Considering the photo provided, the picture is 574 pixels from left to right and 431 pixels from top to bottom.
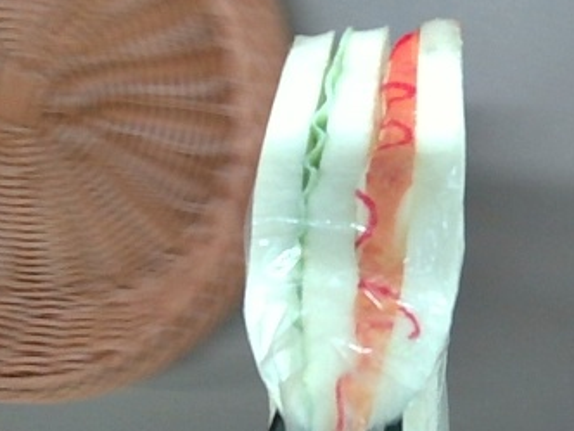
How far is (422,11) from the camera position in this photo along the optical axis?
12.59 inches

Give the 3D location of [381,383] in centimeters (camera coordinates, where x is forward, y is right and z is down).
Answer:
(13.2, 1.9, 3.3)

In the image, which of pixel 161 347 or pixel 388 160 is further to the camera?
pixel 161 347

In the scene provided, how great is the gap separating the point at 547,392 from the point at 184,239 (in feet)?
0.691

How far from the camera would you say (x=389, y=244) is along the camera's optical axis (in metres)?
0.142

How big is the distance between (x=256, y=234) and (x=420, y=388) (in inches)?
1.88

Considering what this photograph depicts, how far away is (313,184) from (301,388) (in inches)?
1.74

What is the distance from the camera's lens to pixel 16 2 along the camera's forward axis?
1.147 ft

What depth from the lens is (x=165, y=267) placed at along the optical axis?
0.360m

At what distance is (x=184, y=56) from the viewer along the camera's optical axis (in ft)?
1.098

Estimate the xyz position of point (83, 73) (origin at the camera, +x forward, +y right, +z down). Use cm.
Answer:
(34.9, -9.9, -7.0)

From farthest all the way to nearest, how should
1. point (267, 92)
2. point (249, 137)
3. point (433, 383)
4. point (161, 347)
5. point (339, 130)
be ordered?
point (161, 347), point (249, 137), point (267, 92), point (339, 130), point (433, 383)

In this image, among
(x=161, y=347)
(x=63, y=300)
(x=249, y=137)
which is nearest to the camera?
(x=249, y=137)

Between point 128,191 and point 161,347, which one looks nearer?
point 161,347

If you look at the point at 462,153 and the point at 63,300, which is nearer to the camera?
the point at 462,153

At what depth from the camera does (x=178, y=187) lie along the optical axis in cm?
35.2

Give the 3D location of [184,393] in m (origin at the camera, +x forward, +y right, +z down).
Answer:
(0.400, -0.057, 0.102)

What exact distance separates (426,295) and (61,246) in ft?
0.925

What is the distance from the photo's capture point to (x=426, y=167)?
148 millimetres

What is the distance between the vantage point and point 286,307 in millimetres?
141

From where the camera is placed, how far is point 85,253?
14.81 inches

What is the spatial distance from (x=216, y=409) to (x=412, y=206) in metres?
0.285

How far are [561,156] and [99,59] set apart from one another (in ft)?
0.767
